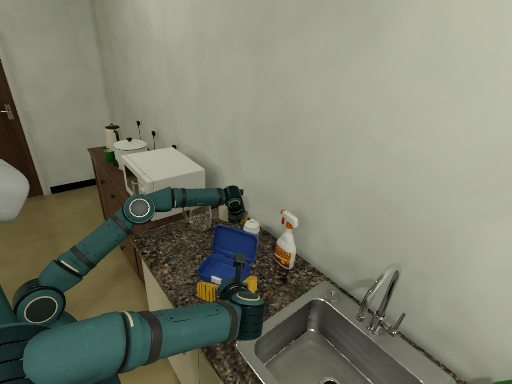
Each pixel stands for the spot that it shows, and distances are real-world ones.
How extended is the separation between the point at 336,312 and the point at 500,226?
631mm

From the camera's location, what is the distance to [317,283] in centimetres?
123.0

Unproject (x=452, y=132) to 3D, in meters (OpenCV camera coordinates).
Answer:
(0.539, -0.163, 0.763)

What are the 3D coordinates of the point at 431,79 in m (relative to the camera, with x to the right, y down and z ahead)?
(0.486, -0.311, 0.771)

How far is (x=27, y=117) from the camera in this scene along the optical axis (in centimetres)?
299.0

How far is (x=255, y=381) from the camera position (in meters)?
0.85

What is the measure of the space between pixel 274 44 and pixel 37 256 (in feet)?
8.85

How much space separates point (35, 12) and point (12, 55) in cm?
47.5

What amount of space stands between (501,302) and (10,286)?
2.99 metres

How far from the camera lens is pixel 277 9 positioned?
1117 mm

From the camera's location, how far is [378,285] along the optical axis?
0.79m

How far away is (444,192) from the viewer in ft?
2.67

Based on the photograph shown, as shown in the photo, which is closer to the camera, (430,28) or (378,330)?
(430,28)

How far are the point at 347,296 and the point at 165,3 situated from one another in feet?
6.60

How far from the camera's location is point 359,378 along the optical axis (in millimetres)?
1050

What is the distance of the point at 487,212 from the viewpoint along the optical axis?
74.7 cm

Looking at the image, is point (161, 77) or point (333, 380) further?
point (161, 77)

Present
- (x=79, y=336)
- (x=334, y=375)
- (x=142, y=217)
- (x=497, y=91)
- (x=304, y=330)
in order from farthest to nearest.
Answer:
1. (x=304, y=330)
2. (x=334, y=375)
3. (x=142, y=217)
4. (x=497, y=91)
5. (x=79, y=336)

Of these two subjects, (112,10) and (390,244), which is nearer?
(390,244)

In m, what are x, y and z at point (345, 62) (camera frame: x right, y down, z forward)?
(0.306, -0.443, 0.951)

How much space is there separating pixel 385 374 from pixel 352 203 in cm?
61.6

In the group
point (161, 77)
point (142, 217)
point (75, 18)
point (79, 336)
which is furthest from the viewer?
point (75, 18)

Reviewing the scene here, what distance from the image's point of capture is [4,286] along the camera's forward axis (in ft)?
7.14
